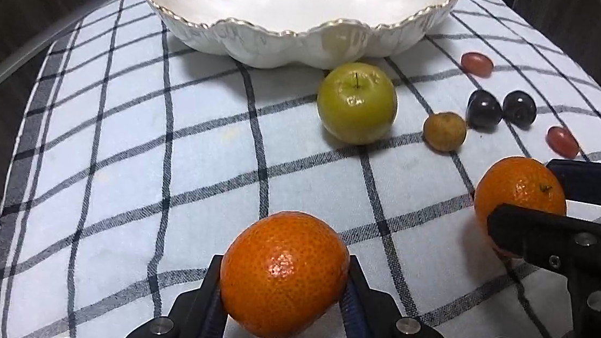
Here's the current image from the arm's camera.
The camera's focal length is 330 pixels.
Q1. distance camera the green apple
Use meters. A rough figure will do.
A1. 0.17

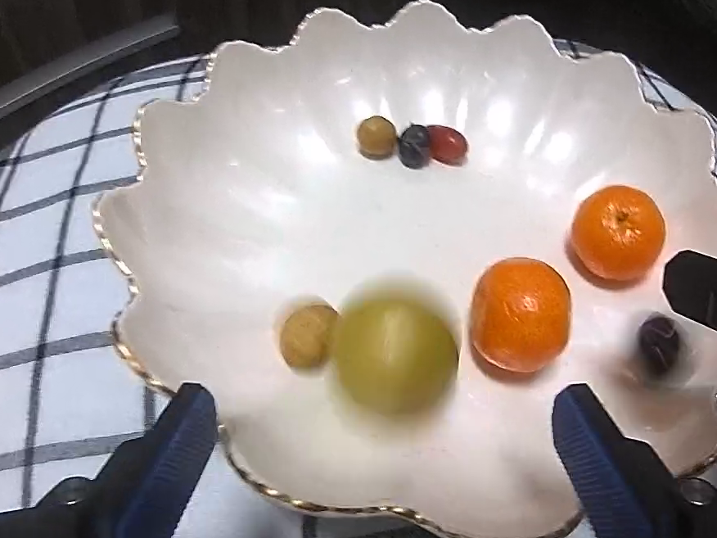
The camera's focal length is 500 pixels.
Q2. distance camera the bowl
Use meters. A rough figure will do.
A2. 0.24

